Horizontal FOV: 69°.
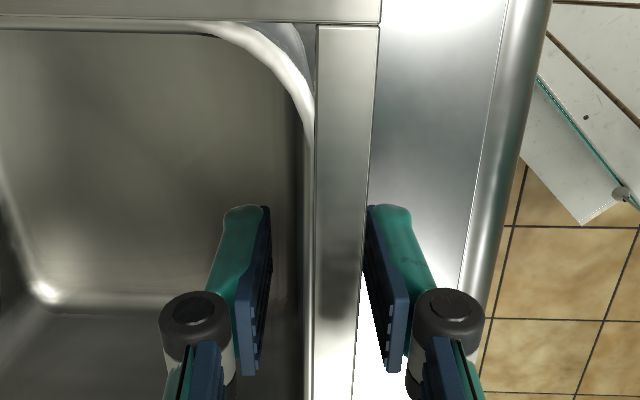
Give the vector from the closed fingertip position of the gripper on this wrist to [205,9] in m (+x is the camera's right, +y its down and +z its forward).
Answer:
(-0.015, -0.045, -0.071)

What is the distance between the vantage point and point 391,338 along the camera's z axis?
110mm

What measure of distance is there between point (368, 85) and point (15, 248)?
0.627 feet

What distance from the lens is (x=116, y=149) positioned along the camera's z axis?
6.96 inches

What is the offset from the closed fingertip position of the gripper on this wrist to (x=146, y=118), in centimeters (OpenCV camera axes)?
(-6.3, -4.9, 3.5)

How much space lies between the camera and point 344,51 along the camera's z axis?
0.216 ft

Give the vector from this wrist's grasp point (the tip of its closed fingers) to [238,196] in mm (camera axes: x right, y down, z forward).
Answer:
(-32, -20, 49)

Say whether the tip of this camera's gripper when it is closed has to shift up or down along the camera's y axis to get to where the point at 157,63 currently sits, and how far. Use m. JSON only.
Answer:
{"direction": "up", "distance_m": 0.066}

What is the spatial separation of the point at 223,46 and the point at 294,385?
123 millimetres

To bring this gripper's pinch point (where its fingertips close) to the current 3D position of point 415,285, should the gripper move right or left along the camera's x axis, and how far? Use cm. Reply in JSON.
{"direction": "right", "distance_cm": 2.3}

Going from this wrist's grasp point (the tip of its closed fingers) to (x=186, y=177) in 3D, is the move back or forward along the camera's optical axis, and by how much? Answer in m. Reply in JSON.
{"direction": "forward", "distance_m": 0.046}

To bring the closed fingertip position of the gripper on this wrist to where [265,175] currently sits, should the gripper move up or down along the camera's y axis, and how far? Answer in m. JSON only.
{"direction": "up", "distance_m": 0.028}

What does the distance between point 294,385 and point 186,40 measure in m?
0.127

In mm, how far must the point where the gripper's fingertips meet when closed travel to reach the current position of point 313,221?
57

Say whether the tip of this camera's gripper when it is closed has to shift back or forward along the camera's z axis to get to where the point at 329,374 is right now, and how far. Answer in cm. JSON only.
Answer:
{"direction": "back", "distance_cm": 3.7}

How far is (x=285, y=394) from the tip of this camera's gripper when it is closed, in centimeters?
6.6

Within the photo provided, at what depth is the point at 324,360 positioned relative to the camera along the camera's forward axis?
9.6 cm

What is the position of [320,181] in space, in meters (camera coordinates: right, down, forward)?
(0.000, -0.003, 0.076)

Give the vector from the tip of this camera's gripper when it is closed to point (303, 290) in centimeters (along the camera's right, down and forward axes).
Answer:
(-0.3, -0.2, -4.7)

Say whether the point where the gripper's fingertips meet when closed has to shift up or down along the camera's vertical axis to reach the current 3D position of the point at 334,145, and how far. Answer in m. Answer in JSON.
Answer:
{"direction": "up", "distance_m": 0.027}
